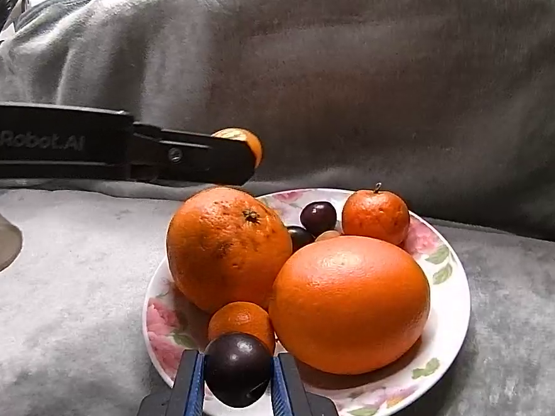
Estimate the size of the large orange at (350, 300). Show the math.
True size ≈ 6.1 cm
Edges: (338, 373), (361, 237)
Size in the image = √((361 − 338)² + (373 − 237)²) = 138 px
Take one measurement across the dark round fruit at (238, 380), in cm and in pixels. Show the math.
True size ≈ 2.4 cm
Edges: (238, 333), (238, 407)
Size in the image = 407 − 333 = 74 px
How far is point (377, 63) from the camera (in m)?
0.22
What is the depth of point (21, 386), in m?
0.22
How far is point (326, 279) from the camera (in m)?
0.16
